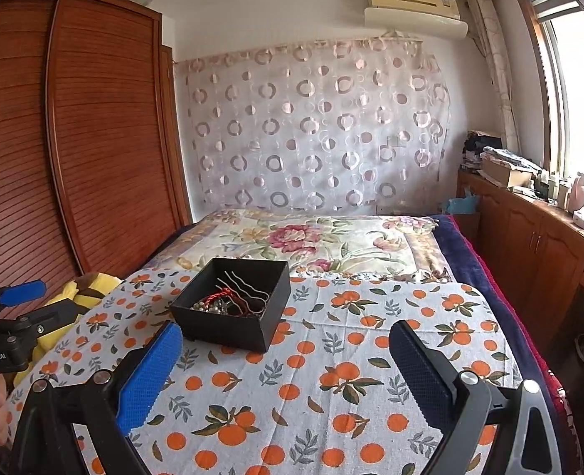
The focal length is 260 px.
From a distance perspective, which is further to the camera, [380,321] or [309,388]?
[380,321]

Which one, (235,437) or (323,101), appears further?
(323,101)

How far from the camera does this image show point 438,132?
1.741 m

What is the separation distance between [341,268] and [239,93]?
1783 mm

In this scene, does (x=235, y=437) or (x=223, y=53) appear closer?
(x=235, y=437)

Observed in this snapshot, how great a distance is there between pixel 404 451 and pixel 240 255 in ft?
3.403

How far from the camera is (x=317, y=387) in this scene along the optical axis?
0.764 ft

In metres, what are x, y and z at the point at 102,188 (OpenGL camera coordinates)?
(-0.787, 0.217, -0.840)

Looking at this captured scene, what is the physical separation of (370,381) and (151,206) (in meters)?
1.284

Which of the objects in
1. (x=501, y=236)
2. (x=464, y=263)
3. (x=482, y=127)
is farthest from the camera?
(x=482, y=127)

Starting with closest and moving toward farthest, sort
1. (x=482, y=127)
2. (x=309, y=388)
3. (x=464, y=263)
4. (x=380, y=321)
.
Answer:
(x=309, y=388) < (x=380, y=321) < (x=464, y=263) < (x=482, y=127)

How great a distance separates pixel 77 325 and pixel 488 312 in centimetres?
68.4

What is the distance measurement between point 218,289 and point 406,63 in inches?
86.26

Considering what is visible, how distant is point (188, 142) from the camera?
2.164m

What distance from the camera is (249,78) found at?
185.9 cm

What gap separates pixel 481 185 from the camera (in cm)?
147.7

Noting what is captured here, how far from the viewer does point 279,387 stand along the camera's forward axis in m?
0.236

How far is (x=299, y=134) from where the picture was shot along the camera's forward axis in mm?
2002

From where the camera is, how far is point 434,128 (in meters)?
1.735

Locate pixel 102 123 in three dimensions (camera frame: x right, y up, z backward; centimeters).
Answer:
(-79.5, 50.2, -78.8)

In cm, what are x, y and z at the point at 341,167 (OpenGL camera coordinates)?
(41.5, 58.2, -205.6)

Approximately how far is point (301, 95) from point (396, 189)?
1.104 metres

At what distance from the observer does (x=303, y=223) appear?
140.2 centimetres
